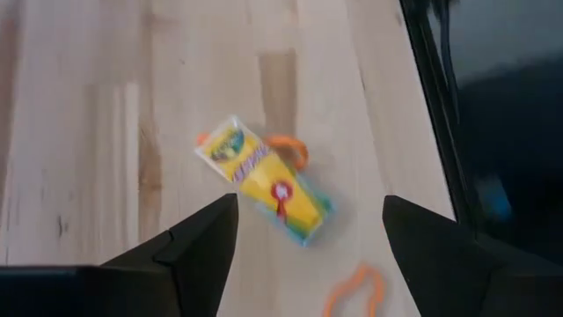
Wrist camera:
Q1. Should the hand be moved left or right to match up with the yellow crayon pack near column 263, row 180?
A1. Left.

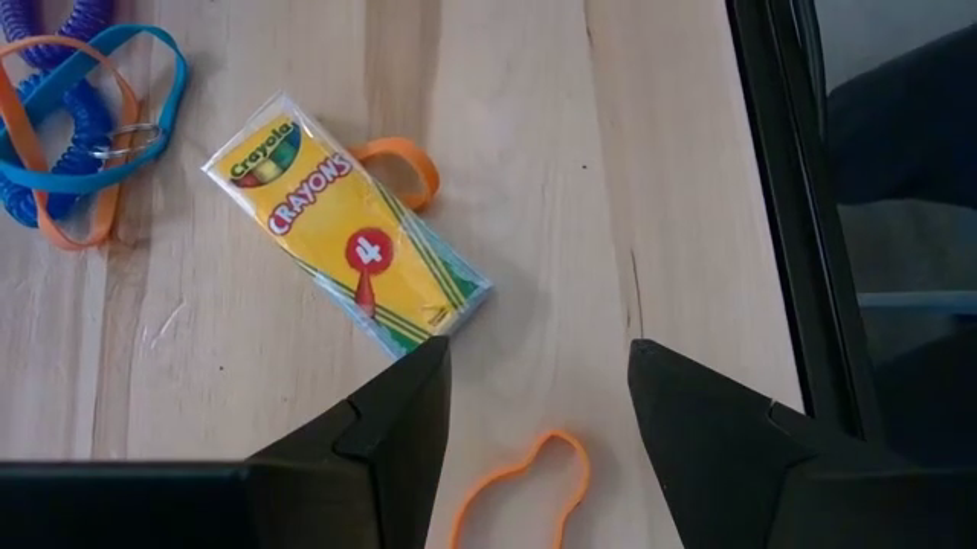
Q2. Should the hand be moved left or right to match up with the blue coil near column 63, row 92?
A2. Left.

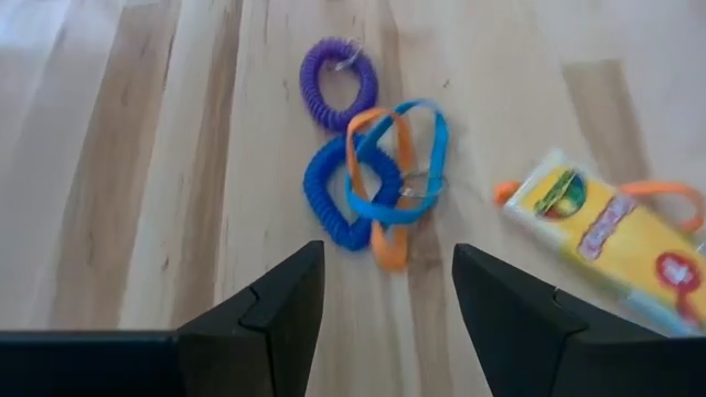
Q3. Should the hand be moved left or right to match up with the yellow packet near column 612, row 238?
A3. Right.

